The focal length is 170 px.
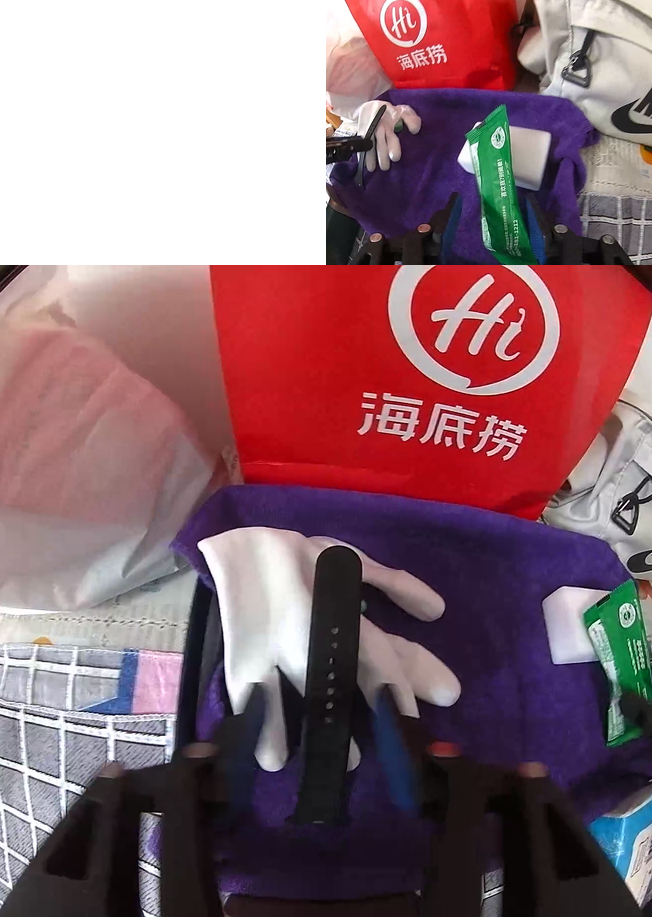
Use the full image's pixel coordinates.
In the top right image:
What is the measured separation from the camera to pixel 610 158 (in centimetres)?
15.5

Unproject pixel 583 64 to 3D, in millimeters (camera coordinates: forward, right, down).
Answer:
(140, 95, -73)

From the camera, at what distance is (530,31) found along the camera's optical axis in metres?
0.186

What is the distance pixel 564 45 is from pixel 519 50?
0.197 ft

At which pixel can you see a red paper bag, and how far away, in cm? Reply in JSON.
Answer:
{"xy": [440, 25], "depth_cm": 15.8}

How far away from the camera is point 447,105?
0.782 ft

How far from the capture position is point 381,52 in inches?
8.46

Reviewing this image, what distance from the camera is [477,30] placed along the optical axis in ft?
0.517

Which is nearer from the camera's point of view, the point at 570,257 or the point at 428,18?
the point at 570,257

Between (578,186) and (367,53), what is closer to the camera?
(578,186)

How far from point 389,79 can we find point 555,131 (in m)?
0.330

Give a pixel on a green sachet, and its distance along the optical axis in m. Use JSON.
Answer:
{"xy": [500, 187], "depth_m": 0.107}

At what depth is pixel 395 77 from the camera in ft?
0.860

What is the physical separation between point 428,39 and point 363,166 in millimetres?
201

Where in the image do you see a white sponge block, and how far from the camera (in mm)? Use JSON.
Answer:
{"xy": [529, 157], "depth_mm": 134}

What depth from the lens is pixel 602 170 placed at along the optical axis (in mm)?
149

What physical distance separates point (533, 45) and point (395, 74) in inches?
9.19

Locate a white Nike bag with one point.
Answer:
(623,65)

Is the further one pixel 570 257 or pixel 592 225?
pixel 592 225

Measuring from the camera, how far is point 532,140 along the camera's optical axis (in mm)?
144

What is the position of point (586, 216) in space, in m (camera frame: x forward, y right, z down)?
(0.121, 0.092, 0.076)
